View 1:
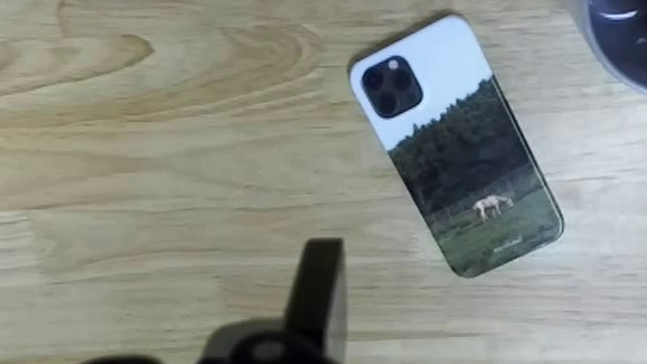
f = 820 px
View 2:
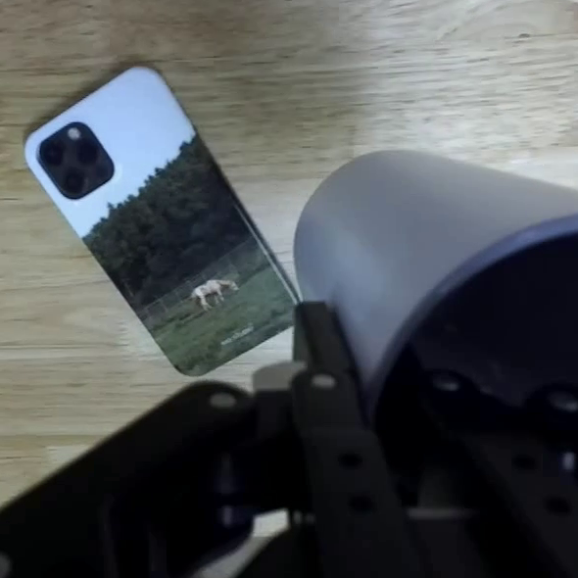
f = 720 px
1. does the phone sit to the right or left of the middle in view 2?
left
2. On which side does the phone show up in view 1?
right
